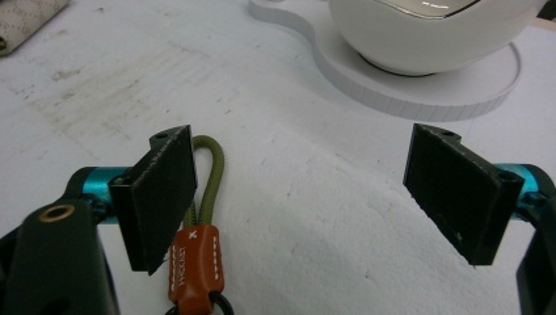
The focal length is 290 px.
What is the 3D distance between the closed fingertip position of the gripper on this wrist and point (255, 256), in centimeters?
5.4

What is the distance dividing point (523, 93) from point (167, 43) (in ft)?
0.993

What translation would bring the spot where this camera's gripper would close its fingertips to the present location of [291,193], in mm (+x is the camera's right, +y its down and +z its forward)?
(-1, 14, 50)

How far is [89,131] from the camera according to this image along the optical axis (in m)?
0.193

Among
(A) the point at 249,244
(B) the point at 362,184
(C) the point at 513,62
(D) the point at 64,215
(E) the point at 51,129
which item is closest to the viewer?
(D) the point at 64,215

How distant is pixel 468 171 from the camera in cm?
7.8

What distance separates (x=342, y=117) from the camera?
20.1cm

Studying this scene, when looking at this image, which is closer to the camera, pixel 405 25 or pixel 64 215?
pixel 64 215

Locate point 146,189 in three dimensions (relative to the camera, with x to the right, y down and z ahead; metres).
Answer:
(-0.035, 0.009, 0.076)

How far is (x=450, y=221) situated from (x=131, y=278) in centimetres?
13.5

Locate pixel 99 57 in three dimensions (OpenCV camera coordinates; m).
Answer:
(-0.157, -0.088, 0.248)

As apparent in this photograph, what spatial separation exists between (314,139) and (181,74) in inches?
4.92

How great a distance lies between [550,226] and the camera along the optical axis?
6.2cm

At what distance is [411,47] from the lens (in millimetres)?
171

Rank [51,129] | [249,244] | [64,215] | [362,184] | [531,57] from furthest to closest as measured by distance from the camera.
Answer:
[531,57], [51,129], [362,184], [249,244], [64,215]

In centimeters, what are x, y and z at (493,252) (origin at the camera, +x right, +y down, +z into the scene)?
(5.7, 2.5, 7.5)

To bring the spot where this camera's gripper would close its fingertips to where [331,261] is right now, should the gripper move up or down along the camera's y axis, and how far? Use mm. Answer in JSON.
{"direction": "down", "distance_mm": 44}

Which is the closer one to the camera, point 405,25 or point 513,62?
point 405,25

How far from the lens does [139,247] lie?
0.244 ft

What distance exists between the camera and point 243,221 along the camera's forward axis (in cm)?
15.2

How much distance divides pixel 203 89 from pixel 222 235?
0.396ft

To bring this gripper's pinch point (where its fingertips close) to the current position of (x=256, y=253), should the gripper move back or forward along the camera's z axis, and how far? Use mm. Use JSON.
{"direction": "forward", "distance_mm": 28}

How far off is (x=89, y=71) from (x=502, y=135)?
12.57 inches

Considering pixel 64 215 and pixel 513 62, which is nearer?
pixel 64 215

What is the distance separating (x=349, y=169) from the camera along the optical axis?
0.567 feet

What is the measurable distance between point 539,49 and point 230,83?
28.5 cm

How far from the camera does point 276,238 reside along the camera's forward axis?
146mm
